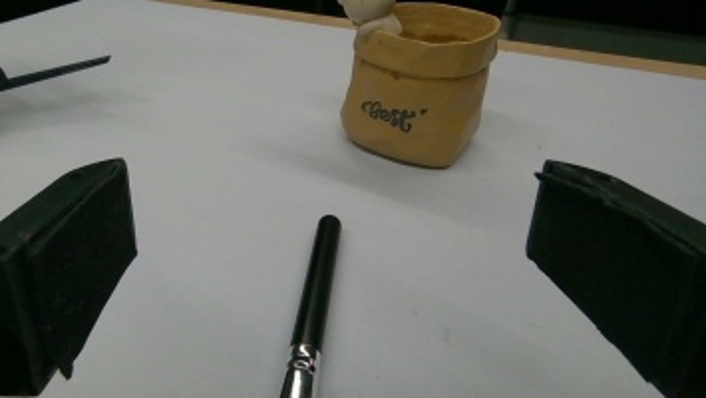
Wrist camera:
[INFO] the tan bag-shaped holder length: 10 centimeters
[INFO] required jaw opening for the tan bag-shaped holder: 7 centimeters
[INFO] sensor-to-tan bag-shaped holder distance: 22 centimeters
